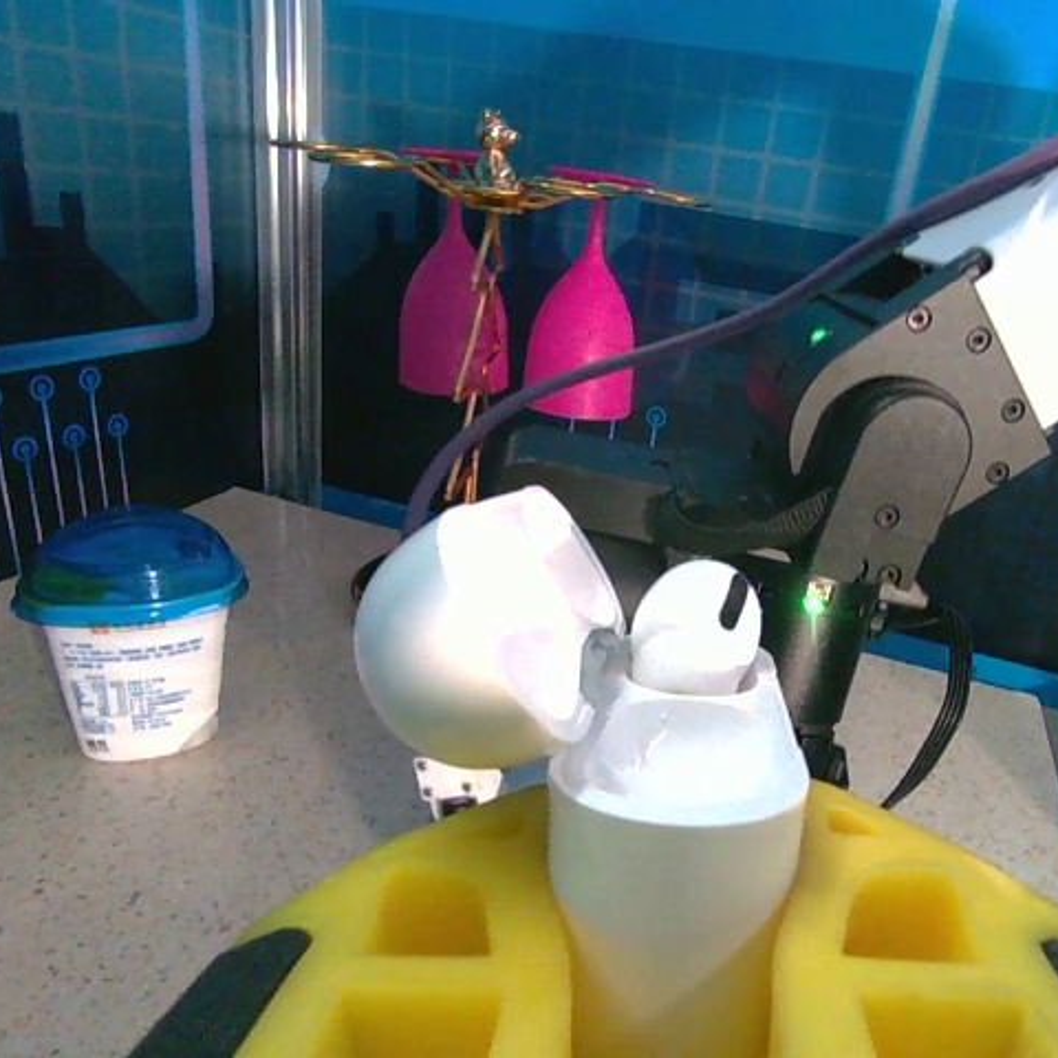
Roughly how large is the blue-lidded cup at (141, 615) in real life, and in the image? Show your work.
True size ≈ 12.8 cm
Opposite edges: (93, 517), (203, 741)
Apparent size = √((203 − 93)² + (741 − 517)²) = 250 px
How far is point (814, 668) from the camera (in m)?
0.256
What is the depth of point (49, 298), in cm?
56.7
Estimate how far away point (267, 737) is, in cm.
47.2
